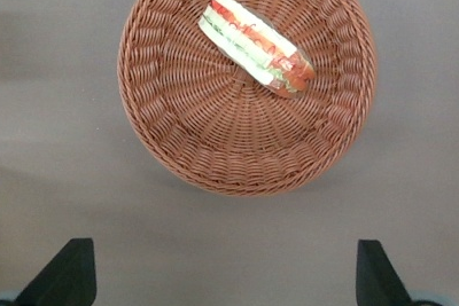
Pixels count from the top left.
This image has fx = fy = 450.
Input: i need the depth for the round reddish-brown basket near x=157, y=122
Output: 53.8 cm
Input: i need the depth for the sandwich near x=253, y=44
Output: 44.8 cm
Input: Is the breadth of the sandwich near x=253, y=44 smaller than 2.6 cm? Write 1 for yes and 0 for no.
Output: 0
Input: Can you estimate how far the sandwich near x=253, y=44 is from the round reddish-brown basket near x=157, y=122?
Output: 16.9 cm
